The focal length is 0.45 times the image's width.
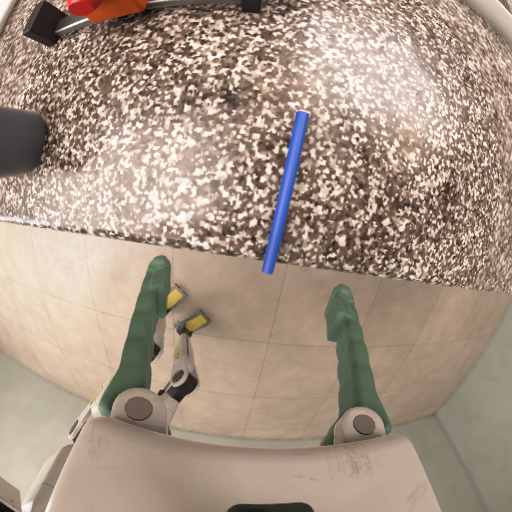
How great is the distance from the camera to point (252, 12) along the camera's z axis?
13.5 centimetres

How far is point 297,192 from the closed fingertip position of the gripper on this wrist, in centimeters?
9.9

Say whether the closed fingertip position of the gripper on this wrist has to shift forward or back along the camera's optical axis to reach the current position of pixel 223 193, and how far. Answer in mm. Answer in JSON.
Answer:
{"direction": "forward", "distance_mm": 30}

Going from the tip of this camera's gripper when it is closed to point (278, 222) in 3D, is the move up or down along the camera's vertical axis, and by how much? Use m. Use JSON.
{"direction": "up", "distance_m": 0.055}

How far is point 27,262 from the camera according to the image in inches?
45.37

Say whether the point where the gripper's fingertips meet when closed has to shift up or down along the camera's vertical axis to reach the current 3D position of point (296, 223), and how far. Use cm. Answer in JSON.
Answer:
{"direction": "up", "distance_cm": 5.7}

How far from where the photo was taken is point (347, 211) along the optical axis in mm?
212

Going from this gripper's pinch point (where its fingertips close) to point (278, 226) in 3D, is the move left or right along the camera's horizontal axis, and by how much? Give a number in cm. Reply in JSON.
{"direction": "right", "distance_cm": 2.4}

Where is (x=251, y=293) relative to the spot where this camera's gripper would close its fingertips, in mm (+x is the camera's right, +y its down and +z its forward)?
(-21, 178, 1059)

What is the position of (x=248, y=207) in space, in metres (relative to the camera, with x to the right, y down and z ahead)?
(-0.007, -0.045, 0.210)

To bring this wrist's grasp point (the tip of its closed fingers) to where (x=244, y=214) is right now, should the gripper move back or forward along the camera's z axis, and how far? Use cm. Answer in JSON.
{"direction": "forward", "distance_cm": 3.7}

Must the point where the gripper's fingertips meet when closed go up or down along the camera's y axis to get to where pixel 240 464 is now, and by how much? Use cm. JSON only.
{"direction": "down", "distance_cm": 2.3}

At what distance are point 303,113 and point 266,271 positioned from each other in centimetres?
15.1

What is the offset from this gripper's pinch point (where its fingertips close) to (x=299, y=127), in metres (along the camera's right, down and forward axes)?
(0.041, -0.137, 0.000)

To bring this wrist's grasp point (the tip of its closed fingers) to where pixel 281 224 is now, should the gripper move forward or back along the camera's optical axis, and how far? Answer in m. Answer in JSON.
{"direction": "forward", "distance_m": 0.029}

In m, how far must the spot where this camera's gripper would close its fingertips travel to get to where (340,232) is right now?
0.110

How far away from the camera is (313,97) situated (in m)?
0.174

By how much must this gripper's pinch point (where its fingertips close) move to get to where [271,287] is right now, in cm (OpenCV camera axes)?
(8.7, 14.4, 104.8)
